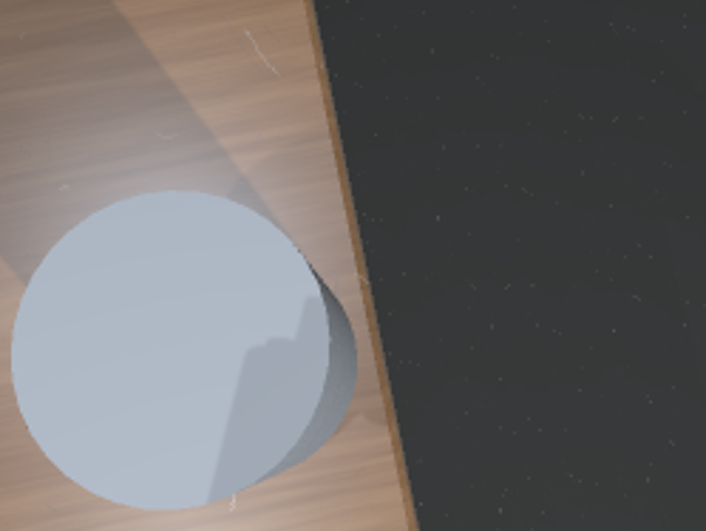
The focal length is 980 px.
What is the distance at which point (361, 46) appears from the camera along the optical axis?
1199 millimetres

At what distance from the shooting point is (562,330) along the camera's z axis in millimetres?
1132

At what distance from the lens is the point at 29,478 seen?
278mm

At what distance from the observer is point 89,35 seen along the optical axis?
0.969 ft

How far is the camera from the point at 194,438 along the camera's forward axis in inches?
7.65

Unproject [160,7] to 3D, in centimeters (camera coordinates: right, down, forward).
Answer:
(-5.7, -7.6, 29.5)

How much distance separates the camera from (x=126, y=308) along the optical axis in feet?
0.65

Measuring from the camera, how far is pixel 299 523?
271mm

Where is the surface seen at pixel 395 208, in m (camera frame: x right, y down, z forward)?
(0.051, -0.068, 1.167)

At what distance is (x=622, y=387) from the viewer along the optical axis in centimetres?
111.8
